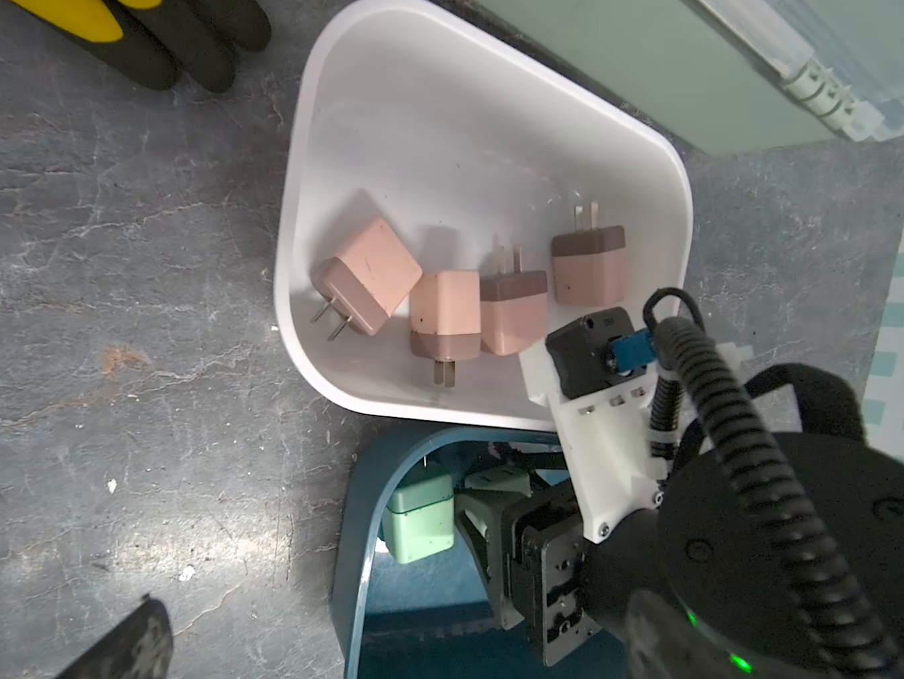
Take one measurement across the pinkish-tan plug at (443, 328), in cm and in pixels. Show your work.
Real span ≈ 3.9 cm
Edges: (410, 328), (480, 328)
Apparent span = 480 - 410 = 70 px
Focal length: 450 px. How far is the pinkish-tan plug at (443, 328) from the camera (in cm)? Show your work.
Distance = focal length * real span / apparent span = 450 * 3.9 / 70 = 25.1 cm
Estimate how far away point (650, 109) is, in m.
0.298
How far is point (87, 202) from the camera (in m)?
0.201
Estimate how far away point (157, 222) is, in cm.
21.3
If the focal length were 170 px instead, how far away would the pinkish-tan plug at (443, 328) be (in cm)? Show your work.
Distance = focal length * real span / apparent span = 170 * 3.9 / 70 = 9.5 cm
